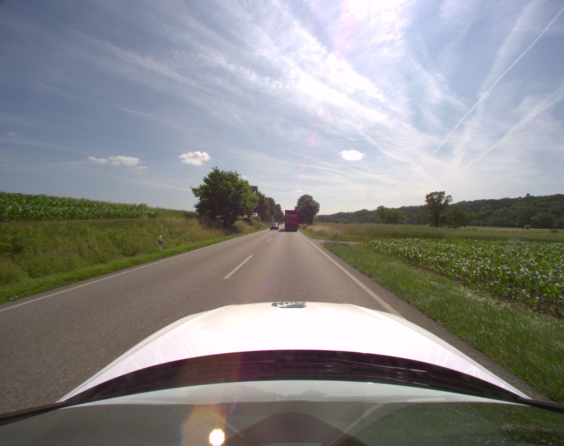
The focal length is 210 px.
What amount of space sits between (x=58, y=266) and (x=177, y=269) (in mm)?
3954

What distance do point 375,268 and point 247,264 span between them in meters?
4.36

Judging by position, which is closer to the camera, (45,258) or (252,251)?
(45,258)

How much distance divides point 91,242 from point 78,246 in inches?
26.8

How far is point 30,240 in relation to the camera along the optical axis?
7.51 m

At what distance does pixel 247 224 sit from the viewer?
49190mm

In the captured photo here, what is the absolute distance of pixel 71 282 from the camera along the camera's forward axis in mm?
5684

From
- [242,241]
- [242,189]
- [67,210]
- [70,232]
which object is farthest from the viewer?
[242,189]

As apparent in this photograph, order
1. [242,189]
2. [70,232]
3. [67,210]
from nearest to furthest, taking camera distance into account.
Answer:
[70,232], [67,210], [242,189]

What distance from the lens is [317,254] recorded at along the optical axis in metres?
10.2

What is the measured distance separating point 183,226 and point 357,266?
18.0 m

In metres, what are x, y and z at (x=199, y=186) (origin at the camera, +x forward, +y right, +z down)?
(31.27, -12.82, -5.09)

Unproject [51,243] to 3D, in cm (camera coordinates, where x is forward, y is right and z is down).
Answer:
(847, -939, 87)

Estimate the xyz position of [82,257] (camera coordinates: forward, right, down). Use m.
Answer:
(8.58, -8.28, 1.43)

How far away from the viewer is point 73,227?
1065cm

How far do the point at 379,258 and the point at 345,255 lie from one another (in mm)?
1386

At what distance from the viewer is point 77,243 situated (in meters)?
9.23

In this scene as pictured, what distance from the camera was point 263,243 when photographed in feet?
51.8

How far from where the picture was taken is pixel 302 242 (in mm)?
16782

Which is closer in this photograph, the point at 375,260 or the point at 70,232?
the point at 375,260

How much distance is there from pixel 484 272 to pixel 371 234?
16677mm

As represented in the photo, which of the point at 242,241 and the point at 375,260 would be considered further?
the point at 242,241

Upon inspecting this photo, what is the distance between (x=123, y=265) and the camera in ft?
24.7
